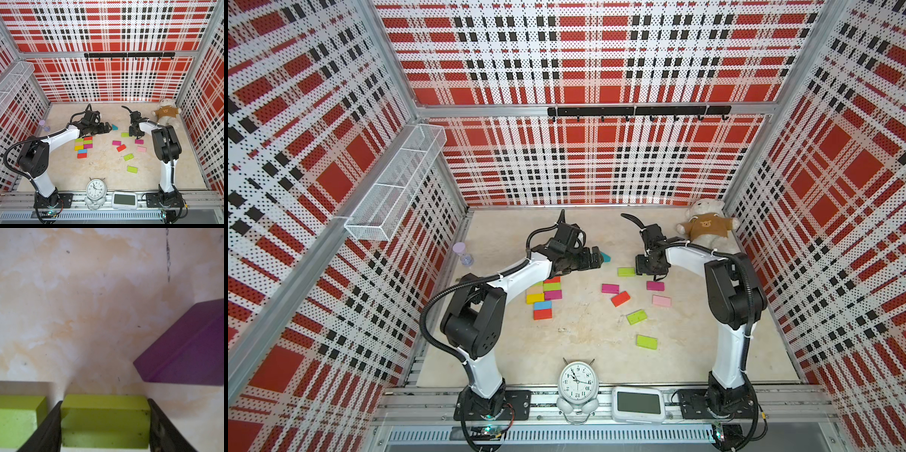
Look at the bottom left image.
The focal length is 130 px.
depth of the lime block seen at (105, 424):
8.2 cm
